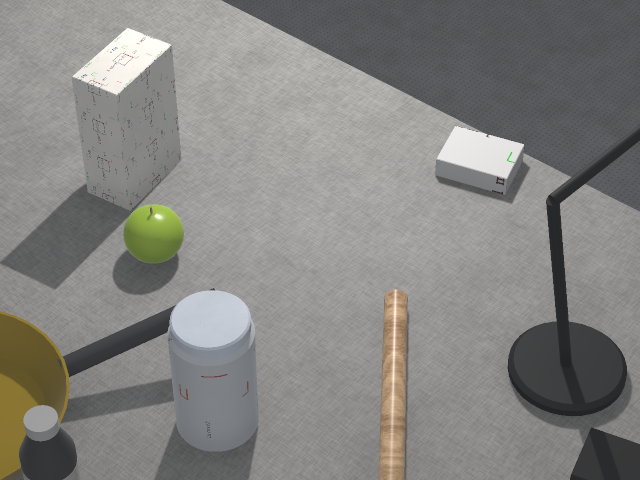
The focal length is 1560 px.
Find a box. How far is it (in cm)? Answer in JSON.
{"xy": [128, 118], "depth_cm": 169.4}
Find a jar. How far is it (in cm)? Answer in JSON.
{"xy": [213, 370], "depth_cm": 143.9}
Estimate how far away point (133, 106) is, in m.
1.69
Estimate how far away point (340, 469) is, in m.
1.52
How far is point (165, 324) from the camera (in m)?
1.57
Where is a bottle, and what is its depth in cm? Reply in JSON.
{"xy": [47, 447], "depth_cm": 137.3}
